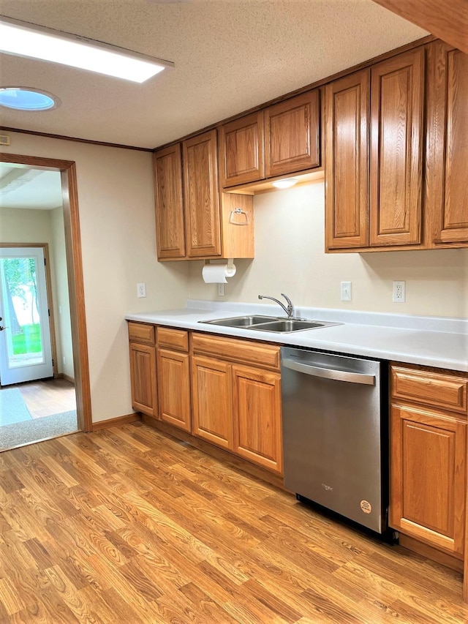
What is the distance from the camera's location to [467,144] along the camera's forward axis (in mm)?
1945

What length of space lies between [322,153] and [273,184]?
554 mm

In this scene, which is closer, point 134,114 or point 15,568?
point 15,568

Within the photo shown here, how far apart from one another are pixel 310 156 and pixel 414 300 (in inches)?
39.2

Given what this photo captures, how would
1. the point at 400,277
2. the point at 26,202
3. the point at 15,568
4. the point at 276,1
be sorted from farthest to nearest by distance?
1. the point at 26,202
2. the point at 400,277
3. the point at 15,568
4. the point at 276,1

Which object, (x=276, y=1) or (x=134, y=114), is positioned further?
(x=134, y=114)

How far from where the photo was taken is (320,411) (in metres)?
2.29

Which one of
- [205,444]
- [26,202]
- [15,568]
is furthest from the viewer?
[26,202]

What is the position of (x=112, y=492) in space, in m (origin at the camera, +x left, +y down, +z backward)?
(0.73, 1.08, -2.75)

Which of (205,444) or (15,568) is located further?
(205,444)

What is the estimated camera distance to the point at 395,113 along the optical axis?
219 cm

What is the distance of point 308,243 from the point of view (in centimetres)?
313

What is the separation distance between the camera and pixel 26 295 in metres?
6.22

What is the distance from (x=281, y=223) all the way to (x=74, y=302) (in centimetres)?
176

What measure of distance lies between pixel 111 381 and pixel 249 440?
1598mm

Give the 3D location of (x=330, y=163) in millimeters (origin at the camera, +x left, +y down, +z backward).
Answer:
(-527, -808, -2502)

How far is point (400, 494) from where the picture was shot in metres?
2.01

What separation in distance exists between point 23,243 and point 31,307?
870 millimetres

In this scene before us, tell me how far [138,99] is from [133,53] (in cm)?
60

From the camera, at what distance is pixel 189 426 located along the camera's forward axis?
3324mm

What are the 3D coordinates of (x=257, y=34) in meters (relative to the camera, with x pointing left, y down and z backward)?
(-0.10, -1.20, -1.98)

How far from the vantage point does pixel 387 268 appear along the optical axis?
2664mm

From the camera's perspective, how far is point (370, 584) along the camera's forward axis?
1885mm
